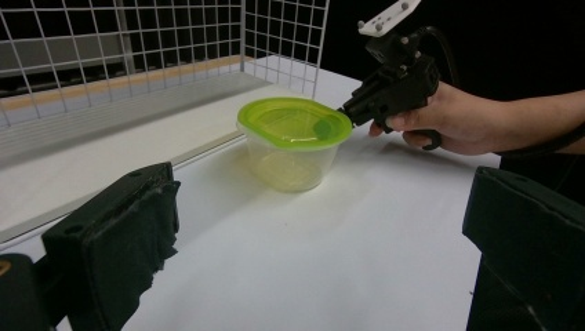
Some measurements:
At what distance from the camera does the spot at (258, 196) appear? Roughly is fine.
0.28 m from the camera.

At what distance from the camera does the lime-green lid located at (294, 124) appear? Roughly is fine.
0.32 m from the camera.

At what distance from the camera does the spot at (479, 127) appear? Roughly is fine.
0.31 m from the camera.

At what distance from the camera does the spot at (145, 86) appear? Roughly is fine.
0.47 m from the camera.

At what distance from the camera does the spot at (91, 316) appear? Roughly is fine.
0.06 m from the camera.

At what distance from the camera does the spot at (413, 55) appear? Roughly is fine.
0.29 m from the camera.

